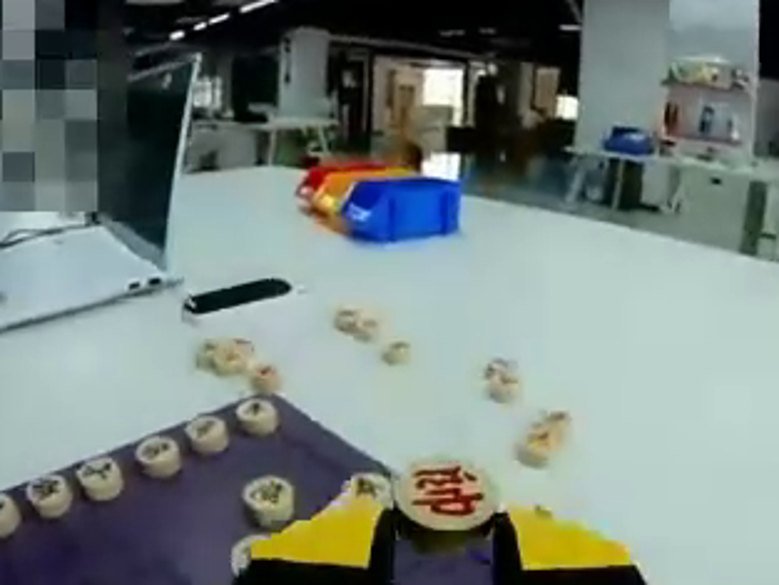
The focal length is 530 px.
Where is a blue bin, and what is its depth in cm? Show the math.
Pixel: (389, 210)
Edges: (344, 210), (459, 210)
Size in pixels = 459 − 344 = 115 px
True size ≈ 17.8 cm
Distance = focal length × true size / size in pixels = 530 × 17.8 / 115 = 82.0 cm
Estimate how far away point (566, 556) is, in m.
0.087
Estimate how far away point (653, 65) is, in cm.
459.2
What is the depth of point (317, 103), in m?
5.280
